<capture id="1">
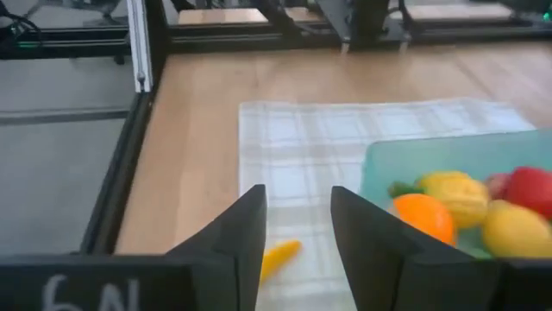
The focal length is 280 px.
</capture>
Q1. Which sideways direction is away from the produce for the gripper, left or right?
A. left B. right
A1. A. left

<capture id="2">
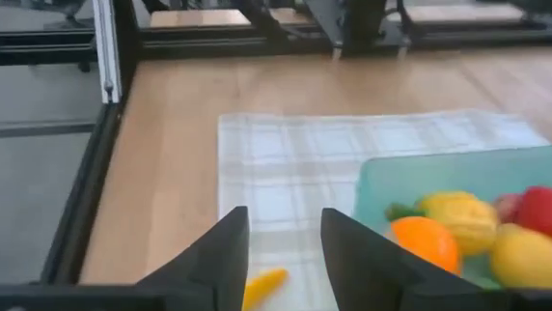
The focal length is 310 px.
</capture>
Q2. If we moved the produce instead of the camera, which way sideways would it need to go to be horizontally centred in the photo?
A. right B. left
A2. B. left

